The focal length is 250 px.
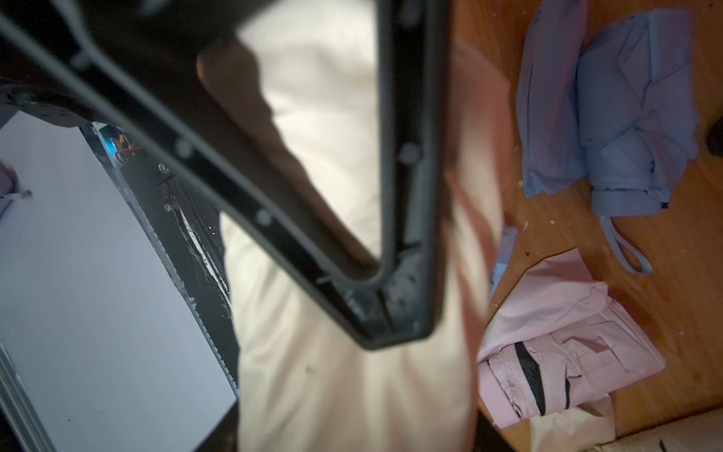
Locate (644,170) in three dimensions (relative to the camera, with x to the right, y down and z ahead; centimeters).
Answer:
(25.4, -4.0, 22.0)

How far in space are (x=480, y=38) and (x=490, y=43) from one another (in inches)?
0.45

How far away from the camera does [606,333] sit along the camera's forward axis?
231 millimetres

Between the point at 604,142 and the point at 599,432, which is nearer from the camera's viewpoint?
the point at 604,142

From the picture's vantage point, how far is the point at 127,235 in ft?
1.191

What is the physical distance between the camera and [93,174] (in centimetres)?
36.3

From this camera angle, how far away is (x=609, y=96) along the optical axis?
0.218 metres

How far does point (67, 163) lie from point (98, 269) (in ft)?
0.494

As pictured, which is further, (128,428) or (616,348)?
(128,428)

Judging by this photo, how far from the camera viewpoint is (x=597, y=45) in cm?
22.2

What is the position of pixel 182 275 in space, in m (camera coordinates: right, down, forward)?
(-0.240, 0.071, 0.354)

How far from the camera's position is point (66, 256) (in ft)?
1.270

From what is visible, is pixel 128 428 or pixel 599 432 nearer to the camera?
pixel 599 432

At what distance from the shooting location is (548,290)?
0.814 ft

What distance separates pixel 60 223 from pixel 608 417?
0.732 metres

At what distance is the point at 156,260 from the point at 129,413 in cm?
24.0

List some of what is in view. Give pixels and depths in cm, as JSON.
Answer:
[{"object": "blue sleeve", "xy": [548, 98], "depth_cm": 22.8}]

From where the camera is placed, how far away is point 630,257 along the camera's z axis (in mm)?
260
